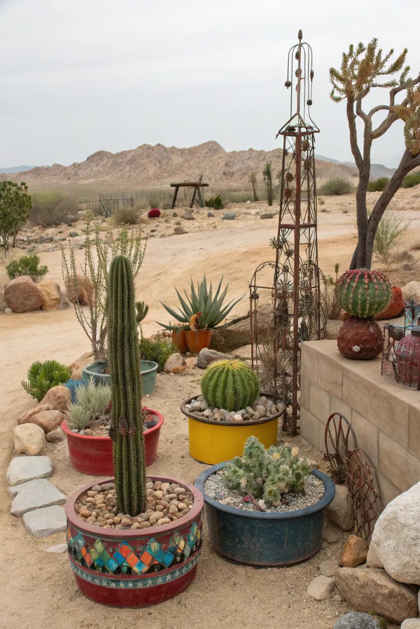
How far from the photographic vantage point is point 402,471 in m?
3.44

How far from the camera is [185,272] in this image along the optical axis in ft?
48.5

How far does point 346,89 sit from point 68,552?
18.4ft

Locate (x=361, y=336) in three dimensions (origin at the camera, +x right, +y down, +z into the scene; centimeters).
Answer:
(106, 15, 428)

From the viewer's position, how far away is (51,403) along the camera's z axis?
6129mm

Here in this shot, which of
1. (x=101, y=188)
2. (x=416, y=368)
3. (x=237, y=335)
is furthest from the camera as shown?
(x=101, y=188)

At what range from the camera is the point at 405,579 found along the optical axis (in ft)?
9.37

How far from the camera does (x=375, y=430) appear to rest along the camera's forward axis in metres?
3.79

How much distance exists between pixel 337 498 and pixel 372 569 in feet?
2.71

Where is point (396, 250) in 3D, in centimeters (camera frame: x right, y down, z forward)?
(395, -135, 1296)

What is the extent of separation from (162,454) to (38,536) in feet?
4.60

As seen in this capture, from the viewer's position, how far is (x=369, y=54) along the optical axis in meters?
6.61

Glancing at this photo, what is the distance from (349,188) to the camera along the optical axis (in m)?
30.8

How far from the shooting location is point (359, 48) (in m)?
6.72

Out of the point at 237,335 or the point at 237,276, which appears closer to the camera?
the point at 237,335

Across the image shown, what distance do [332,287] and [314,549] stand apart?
23.3ft

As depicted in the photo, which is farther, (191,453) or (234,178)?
(234,178)

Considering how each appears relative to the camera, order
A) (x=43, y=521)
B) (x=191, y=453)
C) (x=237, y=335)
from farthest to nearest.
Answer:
(x=237, y=335), (x=191, y=453), (x=43, y=521)

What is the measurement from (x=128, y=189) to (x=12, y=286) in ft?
176

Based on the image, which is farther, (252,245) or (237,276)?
(252,245)

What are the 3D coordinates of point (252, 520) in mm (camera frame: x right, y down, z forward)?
(244, 1189, 3518)

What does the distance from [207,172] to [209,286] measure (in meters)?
64.8

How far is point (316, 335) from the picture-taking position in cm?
597
